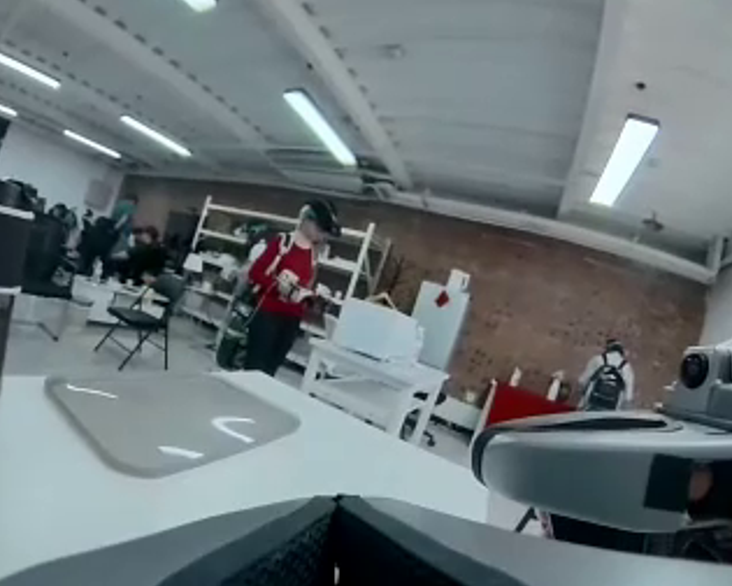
Which is farther out, point (405, 340) or point (368, 110)?
Point (368, 110)

Which is farther out, point (84, 84) or the flat grey rectangular dish at pixel (168, 419)?
Point (84, 84)

Which is farther out, point (149, 145) or point (142, 68)?
Point (149, 145)

Which is farther out, point (623, 459) or point (156, 503)?
Point (156, 503)

Compute the norm of the vector from the flat grey rectangular dish at pixel (168, 419) to point (368, 110).
344 cm

how far point (405, 340) from point (149, 145)
568 cm

